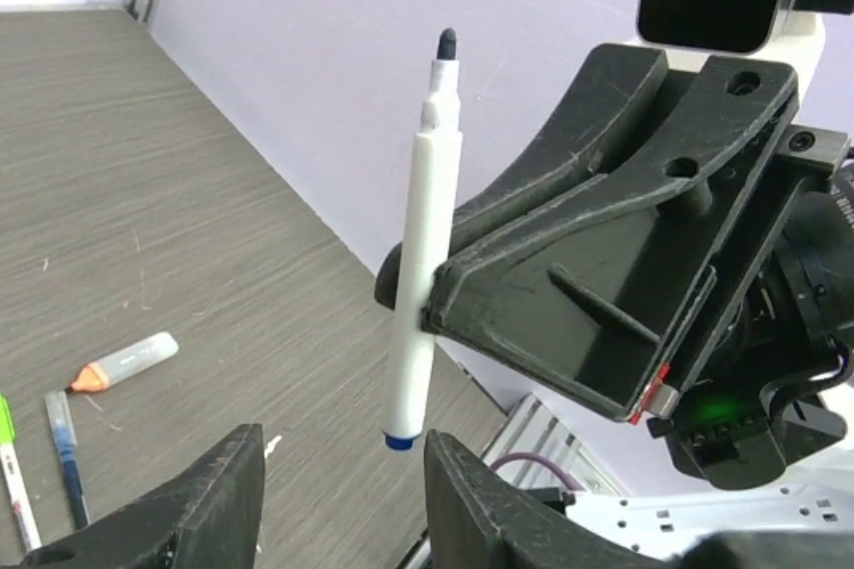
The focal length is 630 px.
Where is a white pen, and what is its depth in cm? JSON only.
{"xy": [437, 142], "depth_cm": 11.2}
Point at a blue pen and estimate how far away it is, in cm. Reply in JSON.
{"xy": [61, 429], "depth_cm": 45.3}
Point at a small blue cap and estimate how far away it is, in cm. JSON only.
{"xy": [402, 445], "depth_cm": 14.7}
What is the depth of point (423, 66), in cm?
67.3
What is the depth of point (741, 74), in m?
0.164
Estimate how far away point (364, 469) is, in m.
0.588
